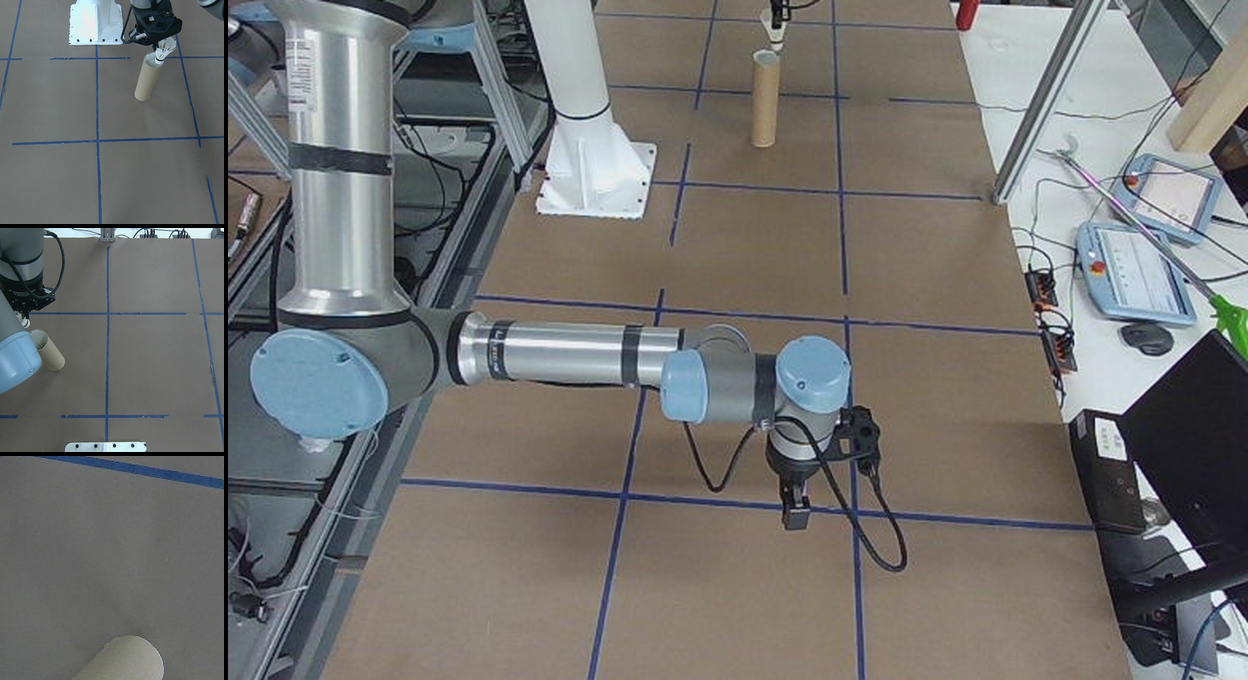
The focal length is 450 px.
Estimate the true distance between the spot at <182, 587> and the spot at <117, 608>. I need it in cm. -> ~6.8 centimetres
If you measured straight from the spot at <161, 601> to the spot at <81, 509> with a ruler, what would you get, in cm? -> Roughly 12.7 centimetres in a straight line.
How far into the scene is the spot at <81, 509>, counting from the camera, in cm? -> Roughly 48.2 centimetres.
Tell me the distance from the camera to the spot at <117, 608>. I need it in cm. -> Roughly 47.6 centimetres.
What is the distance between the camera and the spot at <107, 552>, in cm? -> The camera is 47.8 centimetres from the spot at <107, 552>.
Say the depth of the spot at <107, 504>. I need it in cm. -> Approximately 47.8 centimetres.
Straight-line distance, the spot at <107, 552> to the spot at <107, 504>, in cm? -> Roughly 5.1 centimetres in a straight line.
